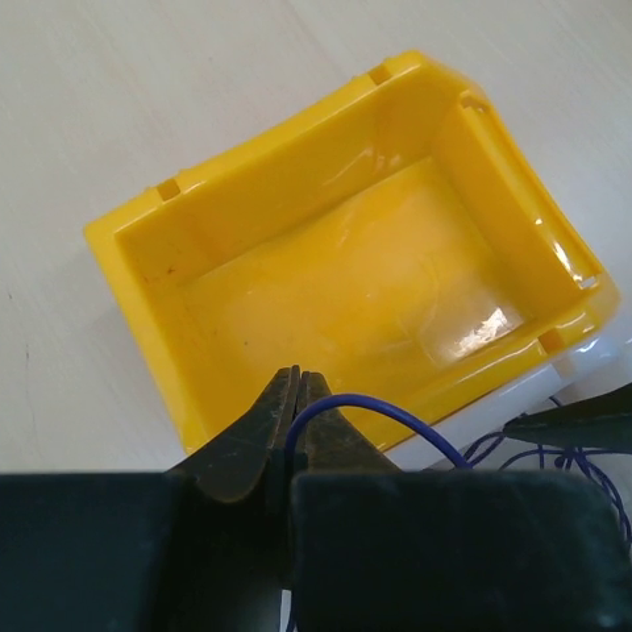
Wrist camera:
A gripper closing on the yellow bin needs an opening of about 117 millimetres.
